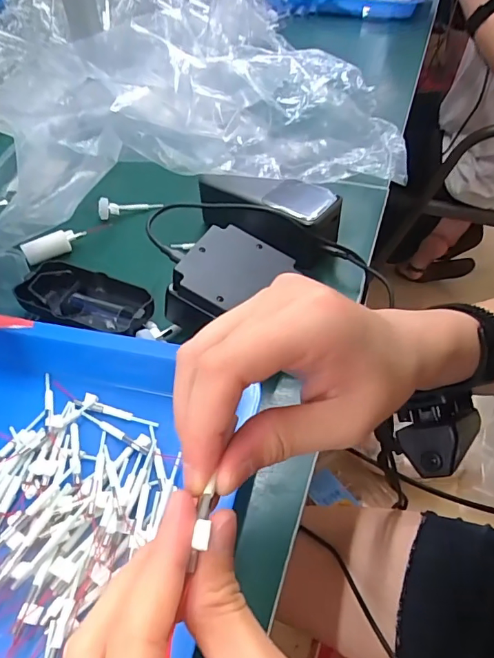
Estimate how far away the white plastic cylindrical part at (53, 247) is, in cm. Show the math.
Endpoints: (24, 256), (87, 233)
Physical size ≈ 6.3 cm
Apparent size = √((87 - 24)² + (256 - 233)²) = 67 px
Focal length ≈ 460 px
Distance from the camera = focal length × physical size / apparent size = 460 × 6.3 / 67 = 43.3 cm
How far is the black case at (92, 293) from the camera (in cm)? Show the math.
Endpoints: (18, 285), (151, 317)
Physical size ≈ 11.1 cm
Apparent size = √((151 - 18)² + (317 - 285)²) = 137 px
Distance from the camera = focal length × physical size / apparent size = 460 × 11.1 / 137 = 37.3 cm
